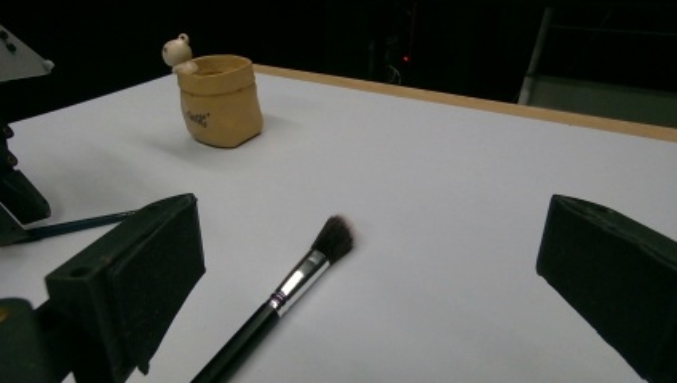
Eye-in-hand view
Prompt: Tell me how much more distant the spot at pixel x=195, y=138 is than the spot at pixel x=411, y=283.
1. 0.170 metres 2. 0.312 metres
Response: 1

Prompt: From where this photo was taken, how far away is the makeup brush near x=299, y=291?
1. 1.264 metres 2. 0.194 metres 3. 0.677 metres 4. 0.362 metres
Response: 2

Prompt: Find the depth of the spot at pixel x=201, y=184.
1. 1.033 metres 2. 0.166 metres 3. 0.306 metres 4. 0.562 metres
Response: 3

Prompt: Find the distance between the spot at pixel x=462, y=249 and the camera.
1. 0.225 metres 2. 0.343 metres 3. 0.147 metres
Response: 1

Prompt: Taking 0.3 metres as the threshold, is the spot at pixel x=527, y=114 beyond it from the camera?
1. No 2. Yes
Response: 2

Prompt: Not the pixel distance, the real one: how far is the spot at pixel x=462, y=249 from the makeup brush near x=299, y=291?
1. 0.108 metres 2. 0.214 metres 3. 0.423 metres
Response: 1

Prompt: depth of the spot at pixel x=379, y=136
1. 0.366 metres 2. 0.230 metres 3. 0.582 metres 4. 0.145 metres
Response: 1

